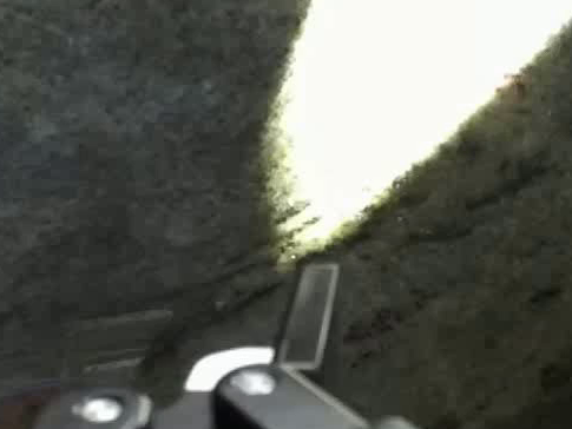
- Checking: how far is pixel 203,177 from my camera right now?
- 12.7 in
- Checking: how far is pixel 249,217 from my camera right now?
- 13.0 in
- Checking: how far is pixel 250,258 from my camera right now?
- 13.2 in
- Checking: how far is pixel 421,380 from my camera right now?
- 14.2 in
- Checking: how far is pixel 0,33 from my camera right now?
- 11.8 in
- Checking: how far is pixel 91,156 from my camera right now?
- 12.4 in
